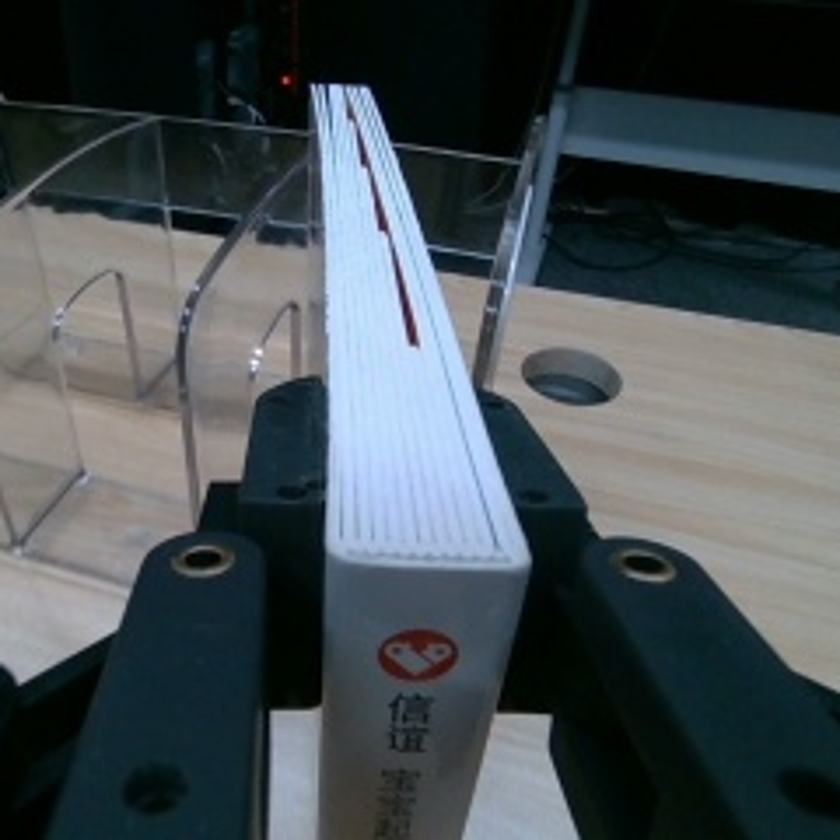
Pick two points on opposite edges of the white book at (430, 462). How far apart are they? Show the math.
True size ≈ 1.7 cm
Endpoints: (330, 464), (495, 462)
Size in pixels = √((495 − 330)² + (464 − 462)²) = 165 px
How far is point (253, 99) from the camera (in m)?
1.820
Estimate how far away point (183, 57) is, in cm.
154.4
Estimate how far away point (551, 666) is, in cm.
8.0
